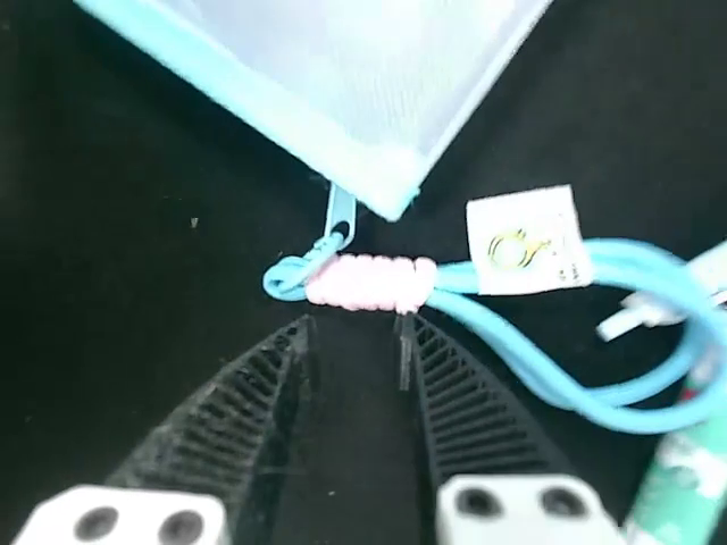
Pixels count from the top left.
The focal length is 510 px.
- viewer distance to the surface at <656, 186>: 148 mm
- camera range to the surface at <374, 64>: 146 mm
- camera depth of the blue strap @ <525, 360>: 144 mm
